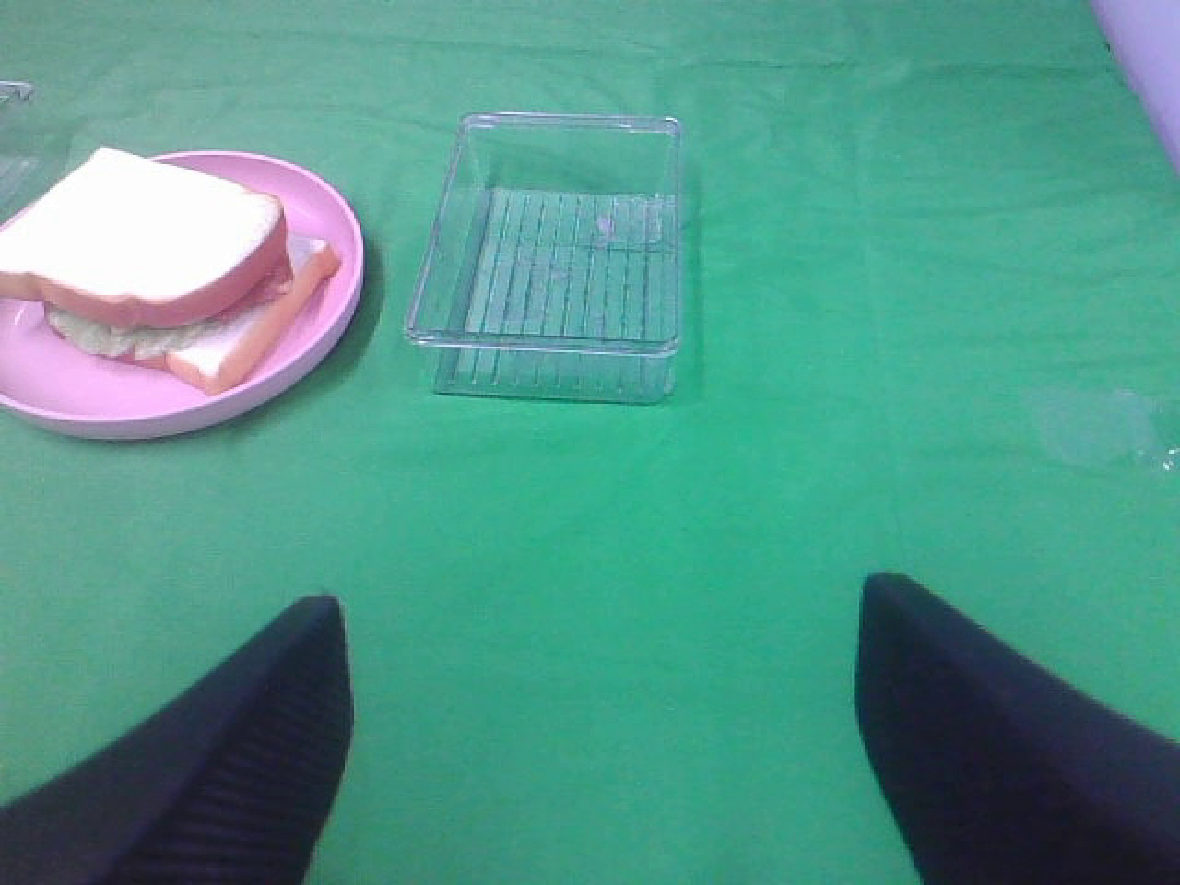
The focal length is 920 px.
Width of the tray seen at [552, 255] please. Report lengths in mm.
around 148 millimetres
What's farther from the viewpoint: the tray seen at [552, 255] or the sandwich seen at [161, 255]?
the tray
